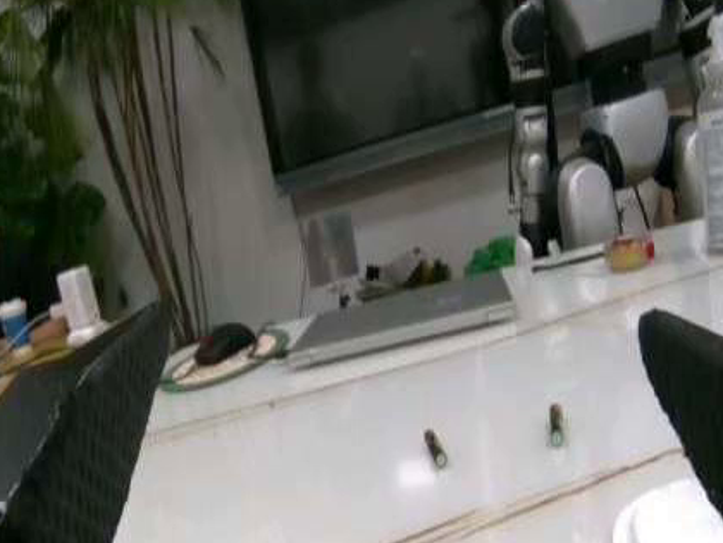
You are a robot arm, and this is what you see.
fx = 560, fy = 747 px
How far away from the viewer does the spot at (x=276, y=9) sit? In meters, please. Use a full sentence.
Looking through the camera, the spot at (x=276, y=9) is about 2.418 m away.
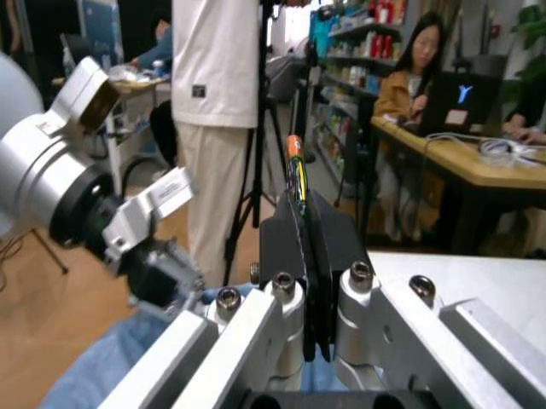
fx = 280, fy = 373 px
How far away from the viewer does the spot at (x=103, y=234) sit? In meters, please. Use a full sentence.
Looking through the camera, the spot at (x=103, y=234) is about 0.235 m away.
